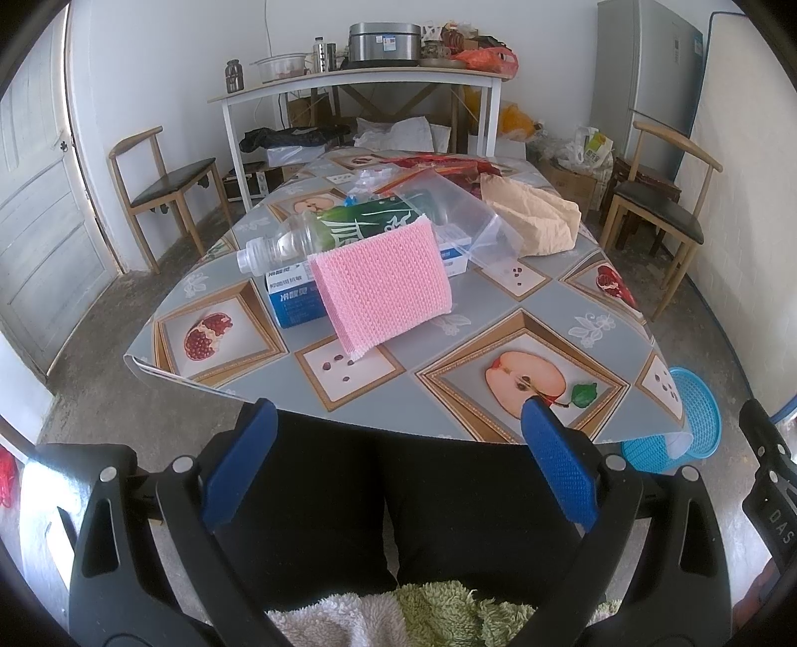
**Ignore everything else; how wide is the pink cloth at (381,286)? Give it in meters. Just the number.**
0.109

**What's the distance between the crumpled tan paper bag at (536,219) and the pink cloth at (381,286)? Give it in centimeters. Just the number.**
21.2

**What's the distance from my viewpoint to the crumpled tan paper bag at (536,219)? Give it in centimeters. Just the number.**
32.7

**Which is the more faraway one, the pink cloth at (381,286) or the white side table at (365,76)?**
white side table

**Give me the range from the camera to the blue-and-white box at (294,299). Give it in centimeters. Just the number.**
26.5

